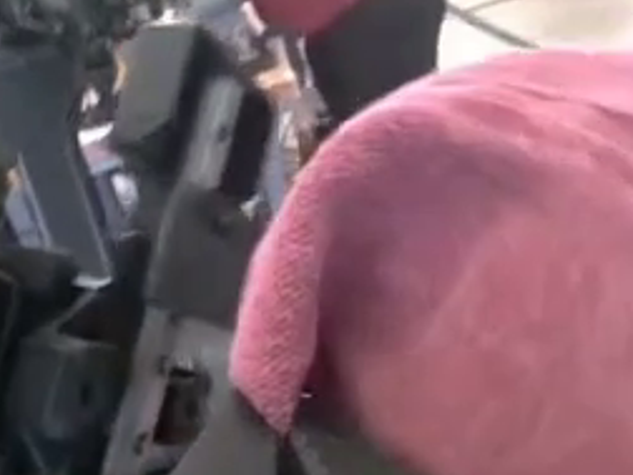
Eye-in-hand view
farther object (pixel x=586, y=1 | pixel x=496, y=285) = Pixel x=586, y=1.
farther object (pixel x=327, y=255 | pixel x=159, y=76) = Pixel x=159, y=76.
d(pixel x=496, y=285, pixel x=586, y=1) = 197.0 inches.
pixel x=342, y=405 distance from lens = 4.1 inches.
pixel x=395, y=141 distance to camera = 4.1 inches.
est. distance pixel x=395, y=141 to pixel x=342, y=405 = 1.3 inches.
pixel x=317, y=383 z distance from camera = 4.1 inches.
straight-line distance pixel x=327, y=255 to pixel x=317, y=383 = 0.7 inches.
